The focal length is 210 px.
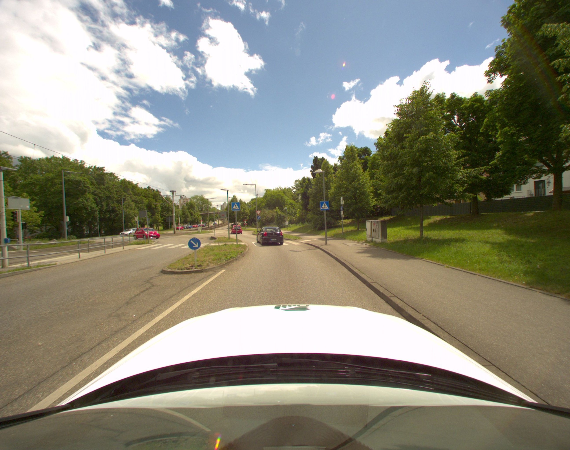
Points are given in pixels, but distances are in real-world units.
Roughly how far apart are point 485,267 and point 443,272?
39.5 inches

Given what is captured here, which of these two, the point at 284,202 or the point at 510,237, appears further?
the point at 284,202

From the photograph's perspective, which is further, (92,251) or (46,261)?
(92,251)

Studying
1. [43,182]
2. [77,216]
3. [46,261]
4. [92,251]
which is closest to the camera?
[46,261]

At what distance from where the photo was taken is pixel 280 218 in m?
43.7

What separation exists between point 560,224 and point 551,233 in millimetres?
2066

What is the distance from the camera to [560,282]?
12.9ft

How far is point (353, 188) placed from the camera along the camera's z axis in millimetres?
19694

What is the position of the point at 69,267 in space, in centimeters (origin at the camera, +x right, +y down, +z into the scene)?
(-872, 170, 846)

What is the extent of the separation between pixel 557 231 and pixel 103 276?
17.9 m

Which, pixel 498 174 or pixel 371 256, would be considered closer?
pixel 371 256

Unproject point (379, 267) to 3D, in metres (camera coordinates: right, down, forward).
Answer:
(2.77, 1.33, 6.52)

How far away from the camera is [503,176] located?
46.1 ft

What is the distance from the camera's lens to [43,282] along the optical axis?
6019mm

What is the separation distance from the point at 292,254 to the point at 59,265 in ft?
32.0

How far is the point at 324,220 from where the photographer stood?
2624cm

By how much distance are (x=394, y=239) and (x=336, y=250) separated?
13.8ft

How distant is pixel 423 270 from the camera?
5.86m

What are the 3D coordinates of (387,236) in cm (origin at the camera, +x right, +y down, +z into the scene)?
(646, 85, 1395)

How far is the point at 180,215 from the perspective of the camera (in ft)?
257

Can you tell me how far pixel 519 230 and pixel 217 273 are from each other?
1470cm

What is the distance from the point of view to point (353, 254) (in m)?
9.47

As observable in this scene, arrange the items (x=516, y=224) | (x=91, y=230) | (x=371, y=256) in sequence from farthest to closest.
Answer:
(x=91, y=230) > (x=516, y=224) > (x=371, y=256)
